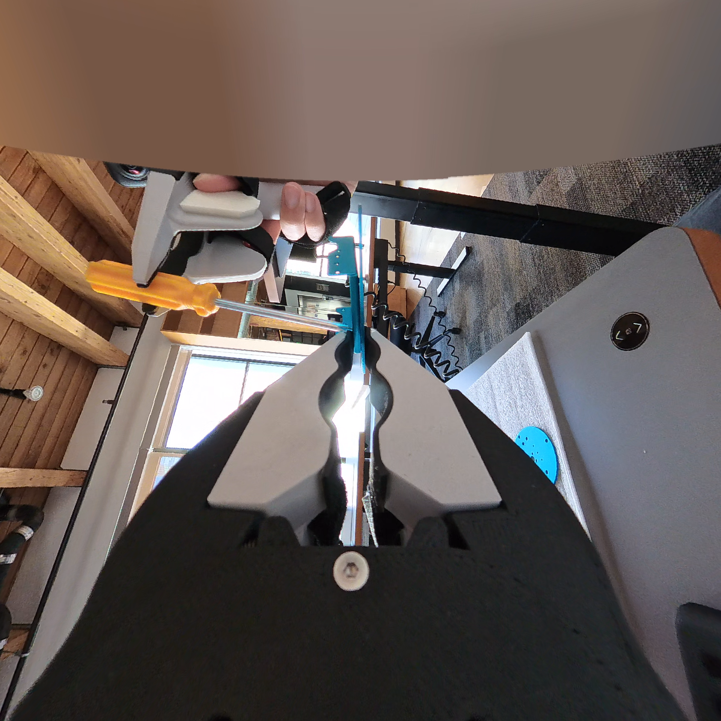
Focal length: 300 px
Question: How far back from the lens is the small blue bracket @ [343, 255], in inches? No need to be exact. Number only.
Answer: 5

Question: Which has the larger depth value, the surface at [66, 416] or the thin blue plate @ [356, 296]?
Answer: surface at [66, 416]

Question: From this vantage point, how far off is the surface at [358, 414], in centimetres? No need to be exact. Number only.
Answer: 381

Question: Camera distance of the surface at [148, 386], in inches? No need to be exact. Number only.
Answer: 133

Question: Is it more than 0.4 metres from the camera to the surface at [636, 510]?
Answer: no

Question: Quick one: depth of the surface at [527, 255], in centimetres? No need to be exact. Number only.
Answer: 156

